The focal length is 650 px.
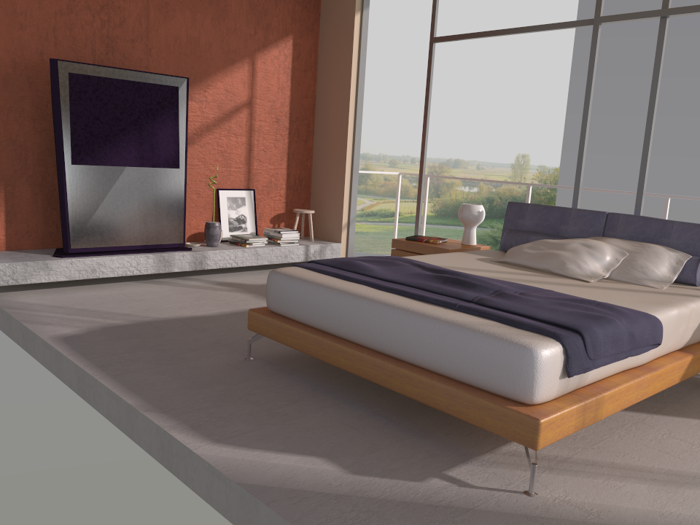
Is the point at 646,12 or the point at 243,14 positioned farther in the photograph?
the point at 243,14

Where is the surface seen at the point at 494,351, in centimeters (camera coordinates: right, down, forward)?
(58, 36, 262)

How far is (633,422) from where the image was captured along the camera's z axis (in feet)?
10.7

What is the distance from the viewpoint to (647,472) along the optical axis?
2730mm

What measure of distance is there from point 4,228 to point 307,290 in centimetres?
332

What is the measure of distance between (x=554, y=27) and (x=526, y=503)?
4.20m

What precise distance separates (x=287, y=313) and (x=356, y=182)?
3794 mm

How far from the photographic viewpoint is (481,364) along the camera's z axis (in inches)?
105

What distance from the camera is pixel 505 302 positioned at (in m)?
3.05

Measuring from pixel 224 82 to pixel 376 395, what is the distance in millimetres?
4295

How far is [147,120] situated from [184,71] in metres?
0.87

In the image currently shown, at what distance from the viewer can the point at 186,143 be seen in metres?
5.95

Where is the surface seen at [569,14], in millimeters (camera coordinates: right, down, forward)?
(7946, -8947, 23382)

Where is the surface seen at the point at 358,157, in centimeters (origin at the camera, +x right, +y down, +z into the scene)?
(9, -116, 717)

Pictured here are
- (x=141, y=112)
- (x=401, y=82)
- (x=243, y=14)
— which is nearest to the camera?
(x=141, y=112)

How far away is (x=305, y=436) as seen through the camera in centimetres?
287

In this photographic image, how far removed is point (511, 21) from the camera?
23324mm

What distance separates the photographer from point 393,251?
553 centimetres

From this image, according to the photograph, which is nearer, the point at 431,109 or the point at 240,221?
the point at 240,221

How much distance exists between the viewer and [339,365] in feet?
10.7

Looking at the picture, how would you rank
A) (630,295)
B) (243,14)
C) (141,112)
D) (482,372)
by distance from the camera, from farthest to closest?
(243,14)
(141,112)
(630,295)
(482,372)

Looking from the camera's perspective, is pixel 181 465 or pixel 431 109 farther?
pixel 431 109

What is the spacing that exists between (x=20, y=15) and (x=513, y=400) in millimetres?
4959
